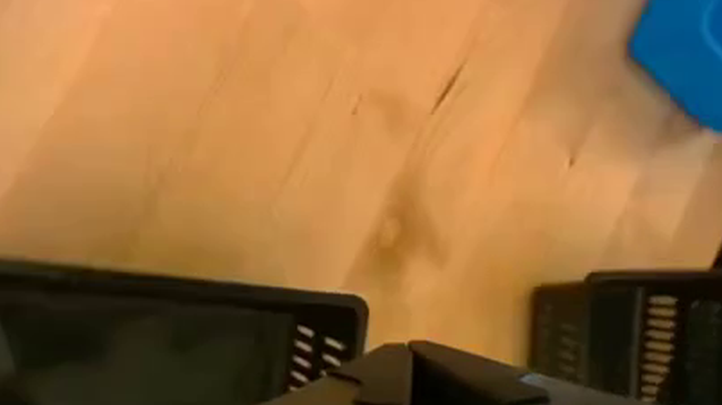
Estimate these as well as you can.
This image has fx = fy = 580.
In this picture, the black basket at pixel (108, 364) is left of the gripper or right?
The answer is left.
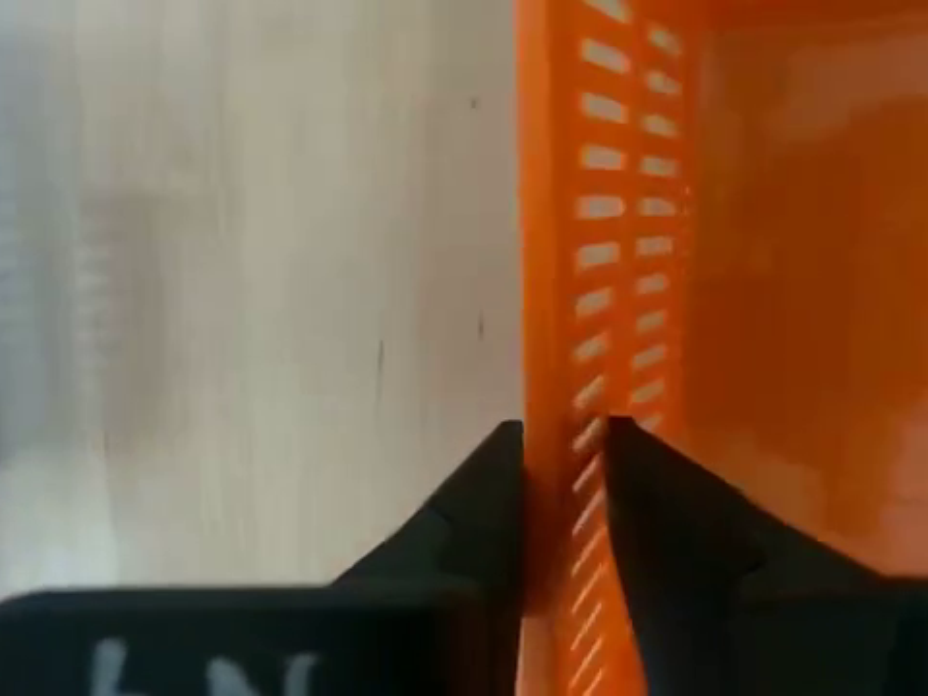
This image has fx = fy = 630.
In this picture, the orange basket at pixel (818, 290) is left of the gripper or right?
The answer is right.
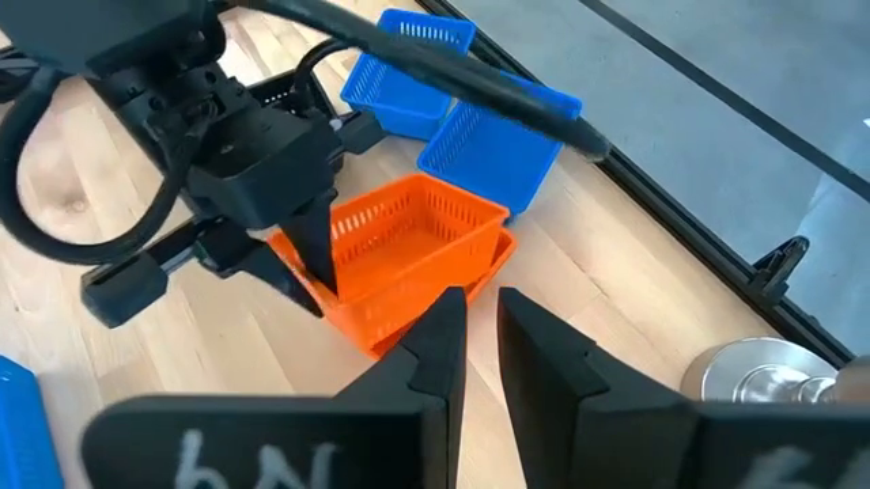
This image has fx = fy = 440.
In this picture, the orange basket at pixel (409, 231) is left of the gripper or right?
The answer is left.
